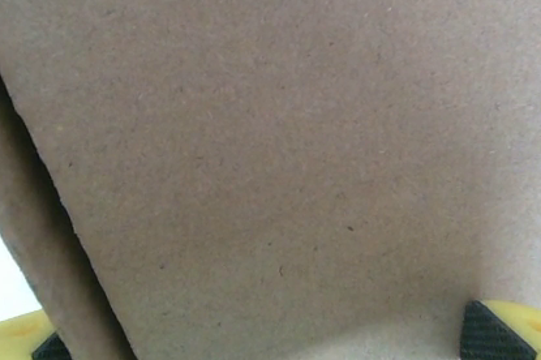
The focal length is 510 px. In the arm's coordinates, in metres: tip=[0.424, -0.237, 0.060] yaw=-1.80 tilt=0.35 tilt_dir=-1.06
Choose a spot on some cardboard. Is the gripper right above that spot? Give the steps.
Cardboard: pixel (346, 80)
Going straight down, the gripper lands at: (281, 328)
Error right in the image: about 0.004 m
Error up in the image: about 0.047 m
Image right, in the arm's axes = (cos(yaw), sin(yaw)) = (cos(-1.80), sin(-1.80)) = (-0.227, -0.974)
Image up, in the arm's axes = (-sin(yaw), cos(yaw)) = (0.974, -0.227)
Move = error right * image right + error up * image up = 0.004 * (-0.227, -0.974) + 0.047 * (0.974, -0.227) = (0.045, -0.015) m
New position = tip + move = (0.424, -0.237) + (0.045, -0.015) = (0.469, -0.252) m
Length of the move = sqrt(0.045^2 + (-0.015)^2) = 0.047 m
Lined up (within 0.02 m)? 0.047 >= 0.02, so no
